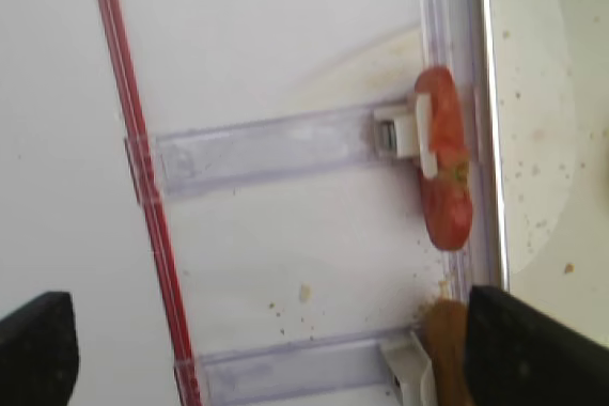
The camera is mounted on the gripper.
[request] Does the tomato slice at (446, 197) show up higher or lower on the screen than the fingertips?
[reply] higher
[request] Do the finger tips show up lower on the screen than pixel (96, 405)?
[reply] no
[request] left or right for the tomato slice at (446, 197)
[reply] right
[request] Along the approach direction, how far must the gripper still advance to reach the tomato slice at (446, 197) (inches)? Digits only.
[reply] 5.0
